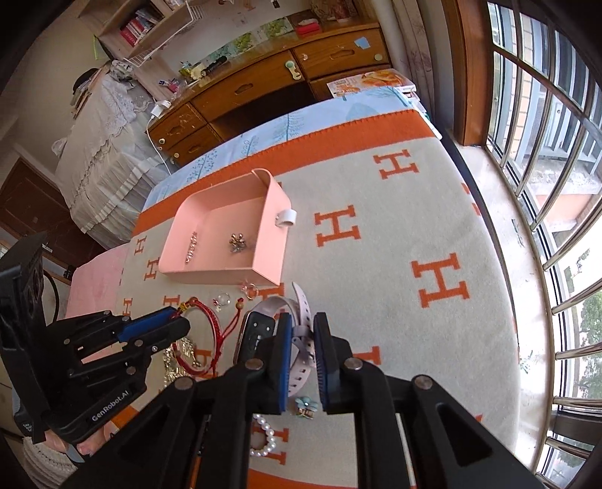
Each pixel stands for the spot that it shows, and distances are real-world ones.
[request] What is the direct line distance between point 197,174 and point 396,273? Reply in plain English.
[reply] Point 396,273 lies at a distance from point 197,174 of about 43.8 cm.
[request] depth of point 426,100 relative to point 396,273, how much more
Reply in plain English.
[reply] With point 396,273 set to zero depth, point 426,100 sits at 46.4 cm.
[request] How far is point 199,227 away from point 303,171? Reply in plain English.
[reply] Between point 199,227 and point 303,171, the distance is 18.3 cm.
[request] What's the straight distance from point 426,100 over to point 436,309? Reply in plain English.
[reply] In the real scene, point 426,100 and point 436,309 are separated by 92.2 cm, point to point.
[request] I wonder if point 327,283 is further away from the camera than point 303,171. (yes/no)
[reply] No
[request] Ranking point 436,309 and point 199,227 by distance from the camera, which comes out farther? Reply in plain English.
[reply] Comparing point 199,227 and point 436,309, the more distant object is point 199,227.
